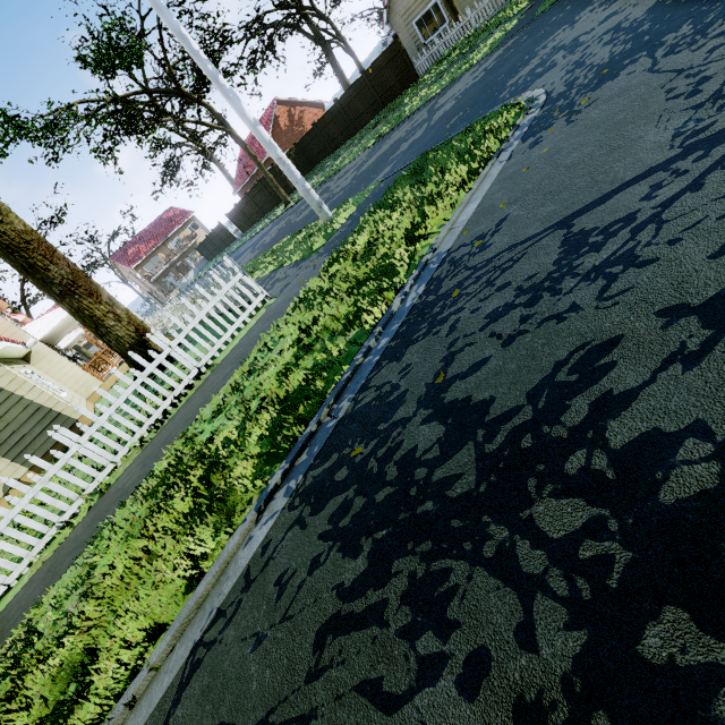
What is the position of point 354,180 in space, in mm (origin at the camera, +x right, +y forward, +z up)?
(-282, 12031, 6034)

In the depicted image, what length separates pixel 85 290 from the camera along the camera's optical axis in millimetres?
9070

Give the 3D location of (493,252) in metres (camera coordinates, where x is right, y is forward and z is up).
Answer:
(1.13, 3.13, 0.95)

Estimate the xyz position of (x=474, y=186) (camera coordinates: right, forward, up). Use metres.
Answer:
(1.36, 4.41, 2.14)

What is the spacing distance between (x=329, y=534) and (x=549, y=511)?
1.26 m

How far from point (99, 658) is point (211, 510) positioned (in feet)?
3.70

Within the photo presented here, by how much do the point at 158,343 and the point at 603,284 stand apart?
6511mm

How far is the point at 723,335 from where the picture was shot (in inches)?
58.6

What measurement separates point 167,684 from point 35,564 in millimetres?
4809

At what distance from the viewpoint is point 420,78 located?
19375 mm

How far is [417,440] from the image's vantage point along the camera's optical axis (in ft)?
7.26

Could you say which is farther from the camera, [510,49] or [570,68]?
[510,49]

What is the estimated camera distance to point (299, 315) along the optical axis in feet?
17.5

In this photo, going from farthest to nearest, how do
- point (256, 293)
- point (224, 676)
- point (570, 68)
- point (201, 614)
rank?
point (256, 293), point (570, 68), point (201, 614), point (224, 676)

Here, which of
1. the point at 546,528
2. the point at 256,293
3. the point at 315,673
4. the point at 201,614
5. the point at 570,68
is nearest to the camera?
the point at 546,528

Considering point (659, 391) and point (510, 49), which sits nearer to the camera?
point (659, 391)

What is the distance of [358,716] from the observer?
55.9 inches

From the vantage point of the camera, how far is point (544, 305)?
2.28 metres

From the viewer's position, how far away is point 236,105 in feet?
24.5

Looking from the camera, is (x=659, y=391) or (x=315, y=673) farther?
(x=315, y=673)

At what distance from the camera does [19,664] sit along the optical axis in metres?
3.38

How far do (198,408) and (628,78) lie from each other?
6.50 metres

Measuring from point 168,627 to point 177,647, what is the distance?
26cm
